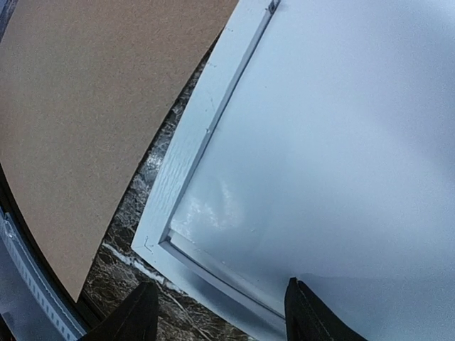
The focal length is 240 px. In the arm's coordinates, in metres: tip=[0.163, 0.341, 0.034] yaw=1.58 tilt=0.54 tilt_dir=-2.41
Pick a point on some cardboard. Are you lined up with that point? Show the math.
Cardboard: at (95, 71)
Where the gripper would land: (234, 278)
Gap right in the picture ≈ -0.103 m
Gap up in the picture ≈ 0.120 m
Picture right, in the arm's axes = (cos(yaw), sin(yaw)) = (cos(1.58), sin(1.58)) = (-0.009, 1.000)
Picture up, in the arm's axes = (-sin(yaw), cos(yaw)) = (-1.000, -0.009)
Move = gap right · picture right + gap up · picture up = -0.103 · (-0.009, 1.000) + 0.120 · (-1.000, -0.009) = (-0.119, -0.104) m
Goal = tip + move = (0.163, 0.341) + (-0.119, -0.104) = (0.044, 0.237) m
Distance to move = √((-0.119)² + (-0.104)²) = 0.158 m
Lined up (within 0.02 m)? 0.158 ≥ 0.02, so no
